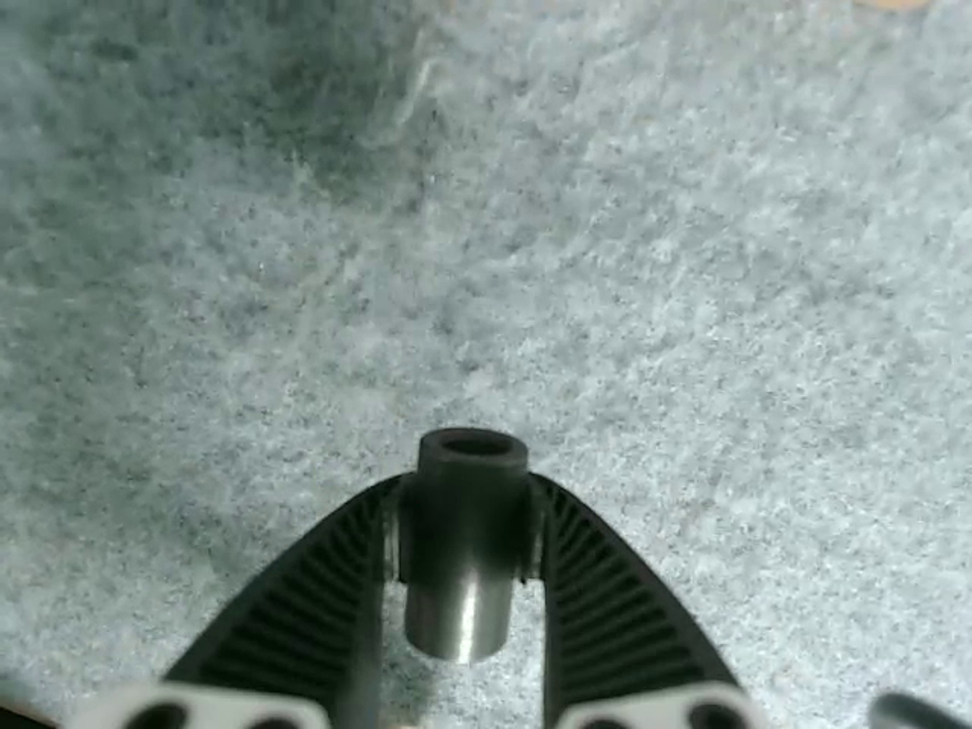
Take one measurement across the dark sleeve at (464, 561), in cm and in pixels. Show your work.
Actual span ≈ 4.1 cm
Edge pixels: (464, 429), (464, 662)
Span in pixels = 662 - 429 = 233 px
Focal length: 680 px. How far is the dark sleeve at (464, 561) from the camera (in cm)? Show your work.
Distance from the camera = focal length * actual span / span in pixels = 680 * 4.1 / 233 = 12.0 cm
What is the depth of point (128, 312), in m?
0.213
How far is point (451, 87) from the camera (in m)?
0.204
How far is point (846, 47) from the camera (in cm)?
20.5
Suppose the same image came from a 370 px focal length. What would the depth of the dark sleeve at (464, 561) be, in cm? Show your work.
Distance from the camera = focal length * actual span / span in pixels = 370 * 4.1 / 233 = 6.5 cm
